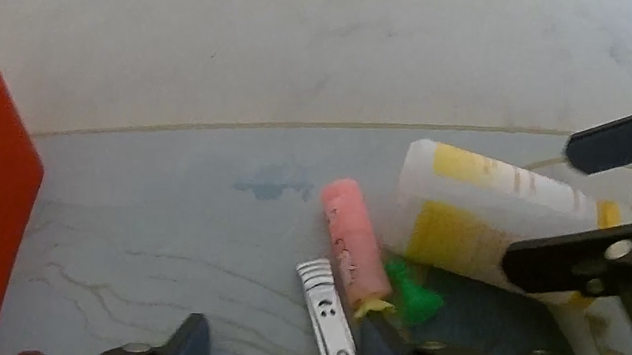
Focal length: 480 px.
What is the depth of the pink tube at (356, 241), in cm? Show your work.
Real span ≈ 1.8 cm
Endpoints: (331, 250), (376, 235)
Apparent span = √((376 − 331)² + (250 − 235)²) = 47 px
Distance from the camera = focal length × real span ÷ apparent span = 480 × 1.8 ÷ 47 = 18.4 cm
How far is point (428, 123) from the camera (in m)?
0.238
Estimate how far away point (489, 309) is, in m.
0.170
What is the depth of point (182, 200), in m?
0.208
